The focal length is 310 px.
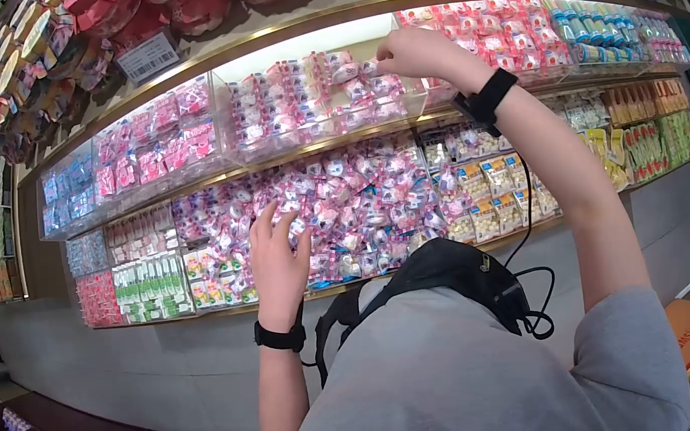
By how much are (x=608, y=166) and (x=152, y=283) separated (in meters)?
1.270

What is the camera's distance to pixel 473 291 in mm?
376

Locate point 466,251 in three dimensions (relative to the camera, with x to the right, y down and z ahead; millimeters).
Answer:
(174, 53, 418)

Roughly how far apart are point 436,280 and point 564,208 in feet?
0.626

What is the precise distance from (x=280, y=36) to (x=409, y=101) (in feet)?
0.864

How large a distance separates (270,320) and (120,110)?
1.266 ft

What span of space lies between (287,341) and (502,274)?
308mm

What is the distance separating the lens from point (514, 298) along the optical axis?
1.243 ft

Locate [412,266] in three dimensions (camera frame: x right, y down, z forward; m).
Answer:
(0.097, 0.073, 0.437)

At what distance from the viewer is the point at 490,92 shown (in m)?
0.248

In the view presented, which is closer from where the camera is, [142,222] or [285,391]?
[285,391]

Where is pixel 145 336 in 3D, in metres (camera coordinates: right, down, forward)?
(-1.177, 0.727, 1.456)

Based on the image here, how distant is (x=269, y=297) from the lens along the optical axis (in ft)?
1.117

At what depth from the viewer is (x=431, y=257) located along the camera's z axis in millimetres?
424

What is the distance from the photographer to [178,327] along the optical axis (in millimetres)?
1404

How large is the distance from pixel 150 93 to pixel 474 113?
430 millimetres

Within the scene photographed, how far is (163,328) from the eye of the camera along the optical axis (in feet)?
4.663

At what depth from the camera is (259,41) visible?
0.351 meters

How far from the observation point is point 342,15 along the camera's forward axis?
1.150 feet
